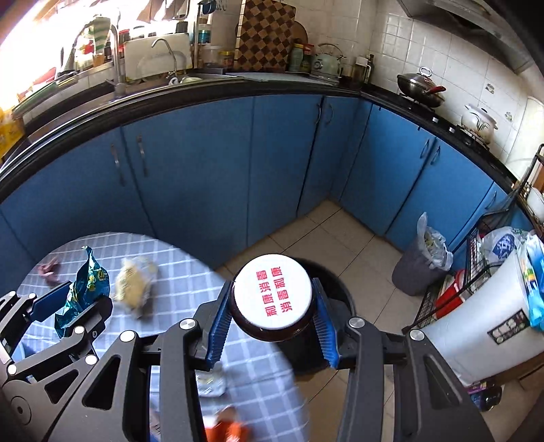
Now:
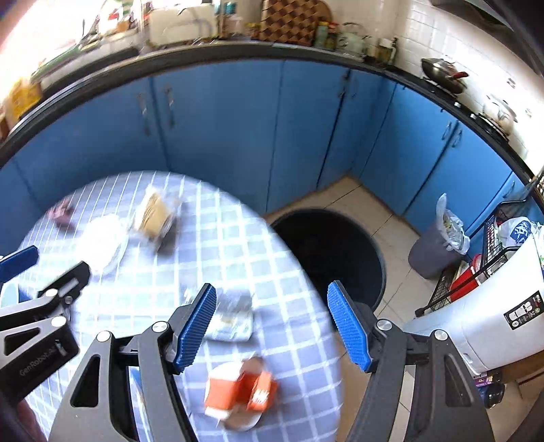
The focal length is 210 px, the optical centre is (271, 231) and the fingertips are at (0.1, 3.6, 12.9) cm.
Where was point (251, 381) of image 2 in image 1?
[226, 428]
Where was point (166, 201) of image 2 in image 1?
[142, 271]
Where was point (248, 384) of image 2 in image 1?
[223, 430]
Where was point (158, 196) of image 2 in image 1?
[135, 268]
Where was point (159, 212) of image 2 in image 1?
[137, 283]
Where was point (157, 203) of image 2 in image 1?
[134, 274]
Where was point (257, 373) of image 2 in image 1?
[231, 420]
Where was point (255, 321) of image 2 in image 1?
[227, 380]
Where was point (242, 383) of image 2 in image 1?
[218, 429]
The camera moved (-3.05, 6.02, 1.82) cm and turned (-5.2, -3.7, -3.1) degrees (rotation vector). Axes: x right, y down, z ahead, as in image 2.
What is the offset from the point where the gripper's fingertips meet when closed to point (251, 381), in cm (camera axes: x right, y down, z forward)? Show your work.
Match in image 1: (226, 428)
Lens distortion: too large to triangulate
Estimated depth ≈ 13.9 cm
Right of the camera ≈ -1.7 cm
Down from the camera ≈ 12.3 cm
From the fingertips = (right, down, depth) − fingertips = (-1.7, 12.3, 13.9) − (0.1, 3.6, 12.9) = (-1.8, 8.7, 1.0) cm
Between the fingers? no
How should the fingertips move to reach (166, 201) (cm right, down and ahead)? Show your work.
Match in image 1: (142, 271)
Lens distortion: too large to triangulate
Estimated depth ≈ 23.6 cm
Right of the camera ≈ -13.1 cm
Down from the camera ≈ -3.8 cm
From the fingertips = (right, down, depth) − fingertips = (-13.1, -3.8, 23.6) − (0.1, 3.6, 12.9) = (-13.2, -7.4, 10.7) cm
Between the fingers? no
